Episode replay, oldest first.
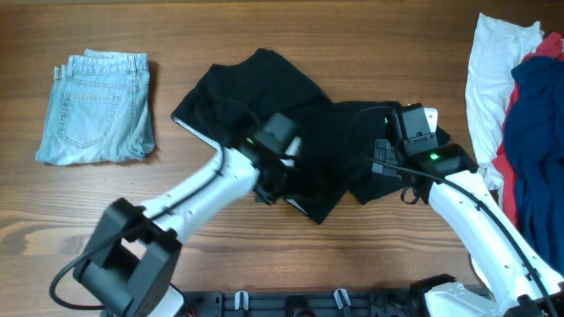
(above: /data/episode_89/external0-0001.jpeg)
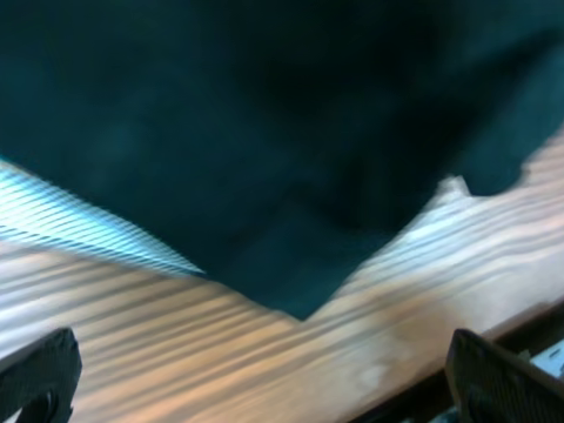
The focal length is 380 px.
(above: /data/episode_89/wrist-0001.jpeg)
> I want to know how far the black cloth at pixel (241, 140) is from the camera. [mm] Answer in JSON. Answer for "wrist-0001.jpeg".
{"answer_mm": 138}
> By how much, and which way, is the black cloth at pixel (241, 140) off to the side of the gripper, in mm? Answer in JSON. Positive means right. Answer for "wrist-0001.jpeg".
{"right_mm": -8}
